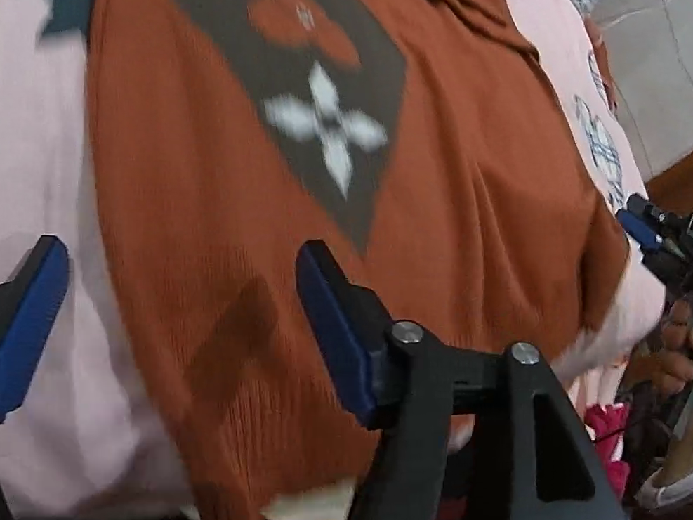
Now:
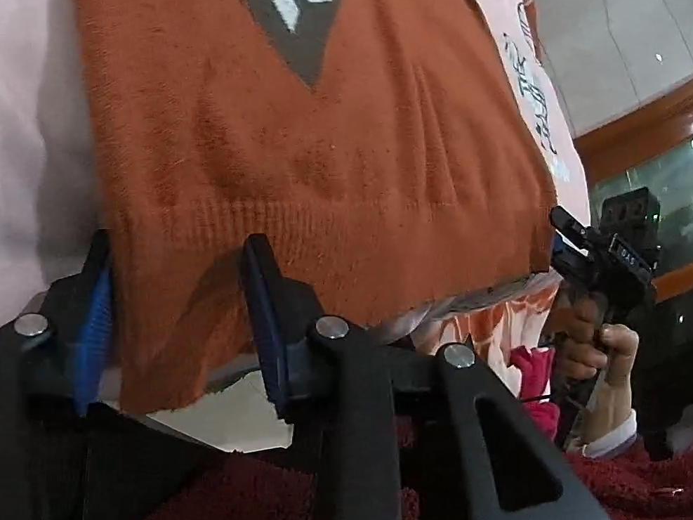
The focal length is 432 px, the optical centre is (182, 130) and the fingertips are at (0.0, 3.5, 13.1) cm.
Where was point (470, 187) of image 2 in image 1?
[528, 297]
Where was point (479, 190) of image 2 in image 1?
[542, 297]
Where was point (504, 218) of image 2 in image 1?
[571, 315]
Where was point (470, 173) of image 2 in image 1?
[533, 281]
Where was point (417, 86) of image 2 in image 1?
[476, 203]
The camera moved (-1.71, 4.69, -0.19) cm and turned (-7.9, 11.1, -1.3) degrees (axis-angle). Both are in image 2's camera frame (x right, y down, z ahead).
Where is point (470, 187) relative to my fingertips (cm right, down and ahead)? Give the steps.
Same point in image 1: (528, 297)
Lens distortion: too large to triangulate
Depth by eye: about 23.9 cm
Right of the camera: about 19.1 cm
Down from the camera: about 3.8 cm
From the fingertips = (right, down, depth) - fingertips = (19.1, 3.8, 23.9) - (0.0, 3.5, 13.1) = (19.1, 0.3, 10.8) cm
Between the fingers? no
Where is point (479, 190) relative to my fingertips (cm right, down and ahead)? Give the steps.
Same point in image 1: (542, 297)
Lens distortion: too large to triangulate
Depth by eye: about 23.8 cm
Right of the camera: about 19.9 cm
Down from the camera: about 4.1 cm
From the fingertips = (right, down, depth) - fingertips = (19.9, 4.1, 23.8) - (0.0, 3.5, 13.1) = (19.9, 0.6, 10.7) cm
Between the fingers? no
